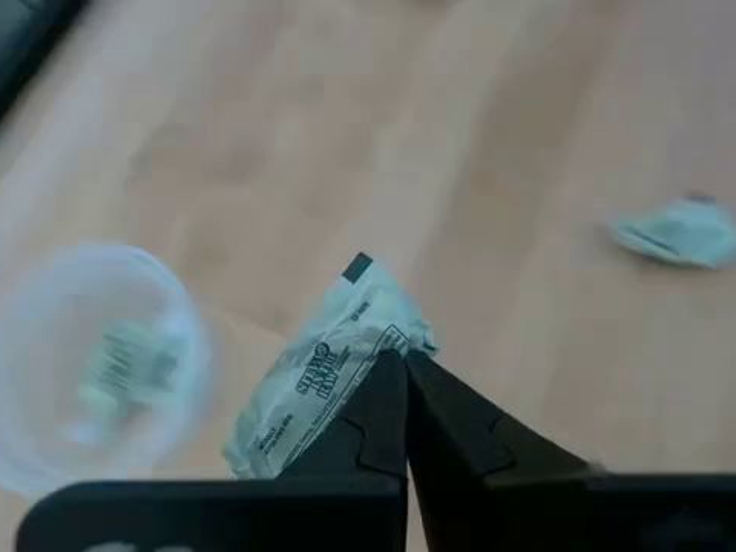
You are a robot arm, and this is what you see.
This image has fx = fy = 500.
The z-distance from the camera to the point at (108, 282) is 9.4 inches.
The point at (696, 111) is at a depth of 9.4 inches.
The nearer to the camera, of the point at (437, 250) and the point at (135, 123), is the point at (437, 250).
